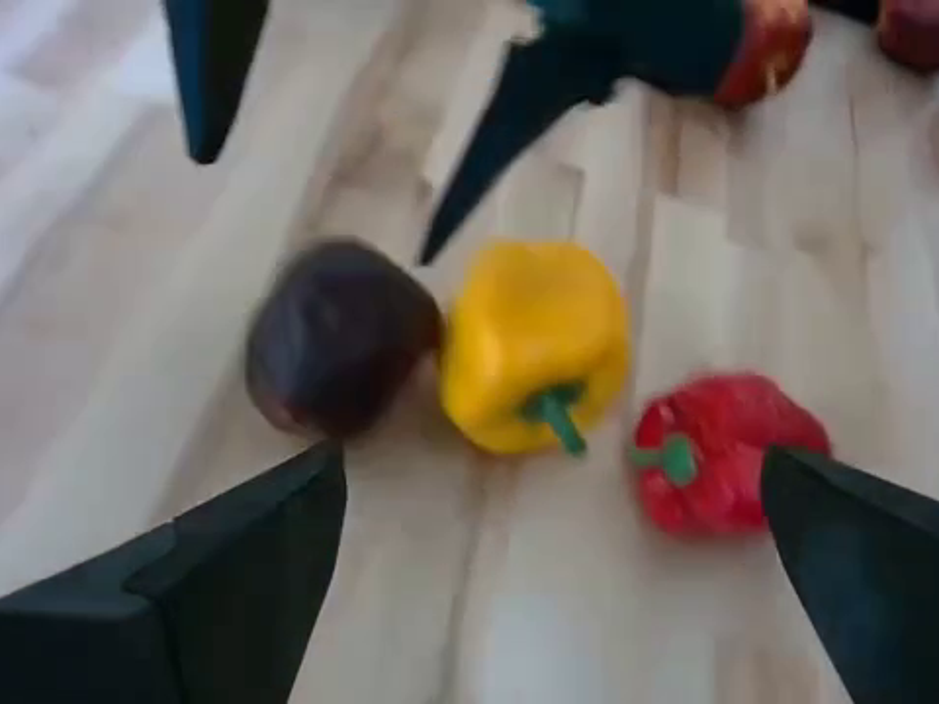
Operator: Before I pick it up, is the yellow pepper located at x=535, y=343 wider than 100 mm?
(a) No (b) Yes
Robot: a
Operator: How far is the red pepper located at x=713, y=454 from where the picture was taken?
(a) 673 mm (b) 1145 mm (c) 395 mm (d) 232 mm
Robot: d
